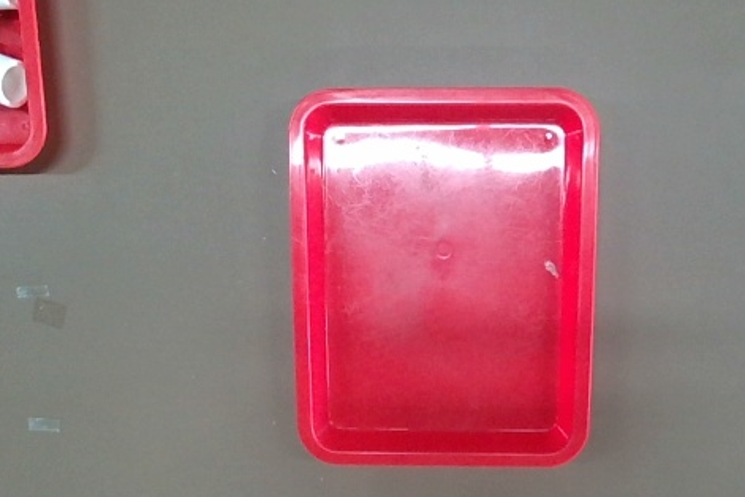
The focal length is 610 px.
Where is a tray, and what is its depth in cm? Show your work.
Location: (445, 204)
Edge pixels: (444, 89), (444, 464)
Size in the image = 464 - 89 = 375 px
True size ≈ 33.2 cm
Depth = focal length * true size / size in the image = 610 * 33.2 / 375 = 54.0 cm
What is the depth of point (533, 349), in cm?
57.3
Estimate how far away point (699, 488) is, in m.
0.589
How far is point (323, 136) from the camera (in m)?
0.547
